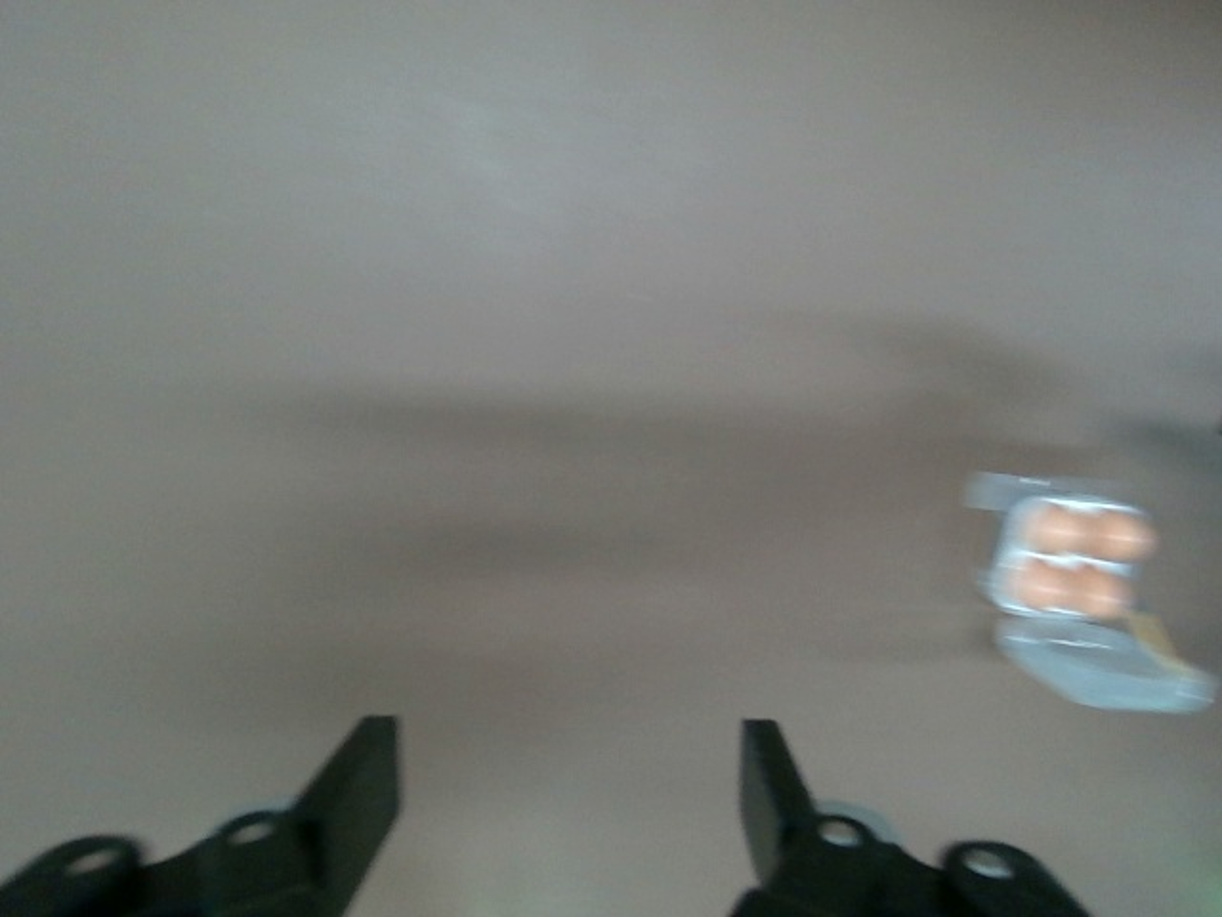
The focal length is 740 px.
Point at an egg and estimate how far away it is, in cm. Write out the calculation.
Pixel: (1054, 530)
Edges: (1049, 553), (1064, 507)
Apparent size = √((1064 - 1049)² + (553 - 507)²) = 48 px
Real size ≈ 3.8 cm
Depth = focal length × real size / apparent size = 740 × 3.8 / 48 = 58.6 cm
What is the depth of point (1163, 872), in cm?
74.4
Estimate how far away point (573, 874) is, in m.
0.644
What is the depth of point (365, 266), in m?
0.494
